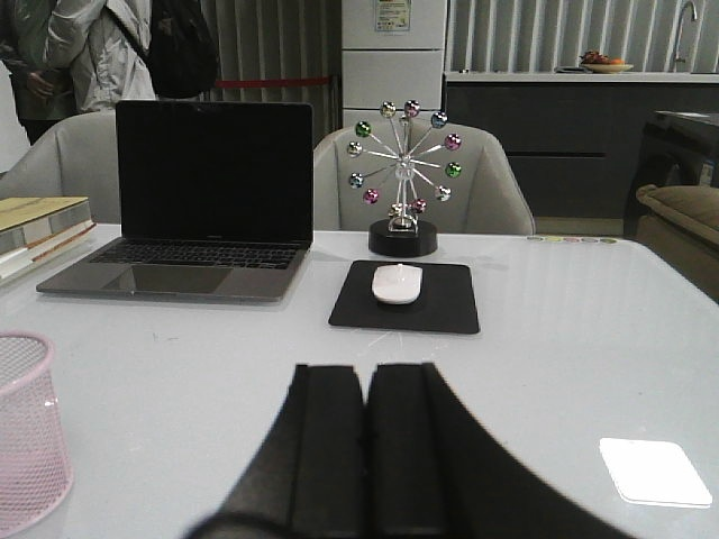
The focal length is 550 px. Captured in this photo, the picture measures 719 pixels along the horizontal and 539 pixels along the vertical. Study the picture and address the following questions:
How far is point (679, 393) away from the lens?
484 millimetres

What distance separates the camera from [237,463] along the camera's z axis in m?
0.398

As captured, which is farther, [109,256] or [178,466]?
[109,256]

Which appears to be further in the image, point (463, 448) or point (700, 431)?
point (700, 431)

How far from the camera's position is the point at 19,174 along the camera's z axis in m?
1.167

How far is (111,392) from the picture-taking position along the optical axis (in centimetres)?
48.2

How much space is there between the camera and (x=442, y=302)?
658 mm

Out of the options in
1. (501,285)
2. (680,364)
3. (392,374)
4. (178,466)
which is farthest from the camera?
(501,285)

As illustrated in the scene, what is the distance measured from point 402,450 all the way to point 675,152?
2.182 metres

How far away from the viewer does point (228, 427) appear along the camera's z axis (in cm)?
43.7

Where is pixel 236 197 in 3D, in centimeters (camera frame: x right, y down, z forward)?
(-18.1, -9.1, 84.2)

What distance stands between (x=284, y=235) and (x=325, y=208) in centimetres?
21.2

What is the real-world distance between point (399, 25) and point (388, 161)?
2.403 metres

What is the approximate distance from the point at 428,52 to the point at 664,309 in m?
2.849

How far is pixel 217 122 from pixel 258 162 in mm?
83

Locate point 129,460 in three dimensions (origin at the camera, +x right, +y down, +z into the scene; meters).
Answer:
(-0.163, 0.147, 0.402)

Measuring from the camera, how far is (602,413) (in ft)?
1.495

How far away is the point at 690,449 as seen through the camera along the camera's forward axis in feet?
1.360

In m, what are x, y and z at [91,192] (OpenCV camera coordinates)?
(-0.591, -0.143, 1.246)

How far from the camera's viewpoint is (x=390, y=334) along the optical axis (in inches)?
22.99

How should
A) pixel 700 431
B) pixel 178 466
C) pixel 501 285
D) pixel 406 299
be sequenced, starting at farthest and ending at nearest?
pixel 501 285 → pixel 406 299 → pixel 700 431 → pixel 178 466

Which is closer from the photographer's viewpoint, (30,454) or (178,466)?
(30,454)
